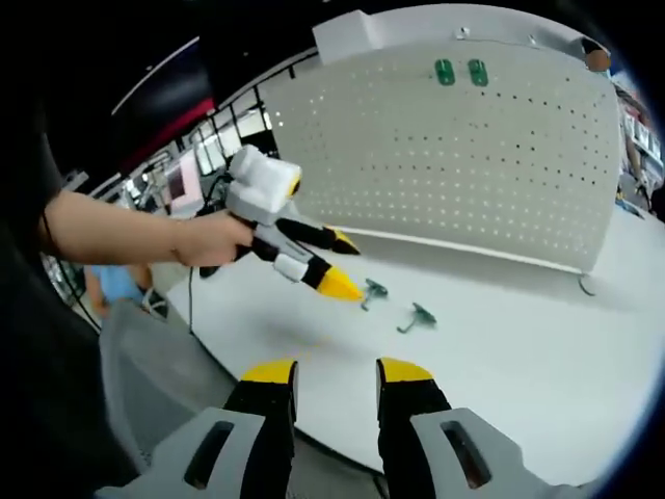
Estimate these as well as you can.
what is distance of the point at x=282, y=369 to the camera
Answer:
Approximately 9.3 cm.
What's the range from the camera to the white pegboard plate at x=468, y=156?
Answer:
Approximately 27.2 cm.
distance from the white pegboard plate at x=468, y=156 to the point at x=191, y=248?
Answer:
Approximately 39.9 cm.
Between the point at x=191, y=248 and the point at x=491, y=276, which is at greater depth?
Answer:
The point at x=491, y=276.
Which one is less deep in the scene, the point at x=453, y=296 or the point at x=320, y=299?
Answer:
The point at x=453, y=296.
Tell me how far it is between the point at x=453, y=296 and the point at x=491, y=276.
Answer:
Approximately 8.8 cm.
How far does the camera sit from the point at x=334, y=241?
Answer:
Approximately 31.1 cm.
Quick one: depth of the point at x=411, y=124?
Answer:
Approximately 29.2 cm.
